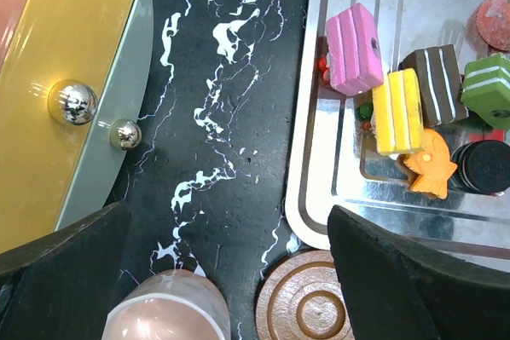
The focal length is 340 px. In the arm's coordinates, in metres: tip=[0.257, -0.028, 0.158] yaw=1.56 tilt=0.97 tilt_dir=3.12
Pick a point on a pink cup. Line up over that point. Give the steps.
Pink cup: at (165, 320)
Spot straight below the gripper: (227, 208)
Gap right in the picture ≈ -0.051 m
Gap up in the picture ≈ -0.095 m
Picture right, in the arm's axes = (cos(yaw), sin(yaw)) = (cos(1.56), sin(1.56)) = (0.011, 1.000)
Picture up, in the arm's axes = (-sin(yaw), cos(yaw)) = (-1.000, 0.011)
Move = gap right × picture right + gap up × picture up = -0.051 × (0.011, 1.000) + (-0.095) × (-1.000, 0.011) = (0.094, -0.052) m
Goal = tip + move = (0.257, -0.028) + (0.094, -0.052) = (0.351, -0.080) m
Length of the move = √(0.094² + (-0.052)²) = 0.107 m
Lined up before moving (within 0.02 m)? 0.107 ≥ 0.02, so no
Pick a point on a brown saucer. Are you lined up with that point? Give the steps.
Brown saucer: at (310, 312)
Spot straight below the gripper: (227, 208)
Gap right in the picture ≈ 0.070 m
Gap up in the picture ≈ -0.086 m
Picture right, in the arm's axes = (cos(yaw), sin(yaw)) = (cos(1.56), sin(1.56)) = (0.011, 1.000)
Picture up, in the arm's axes = (-sin(yaw), cos(yaw)) = (-1.000, 0.011)
Move = gap right × picture right + gap up × picture up = 0.070 × (0.011, 1.000) + (-0.086) × (-1.000, 0.011) = (0.087, 0.069) m
Goal = tip + move = (0.257, -0.028) + (0.087, 0.069) = (0.344, 0.041) m
Length of the move = √(0.087² + 0.069²) = 0.111 m
Lined up (within 0.02 m)? 0.111 ≥ 0.02, so no
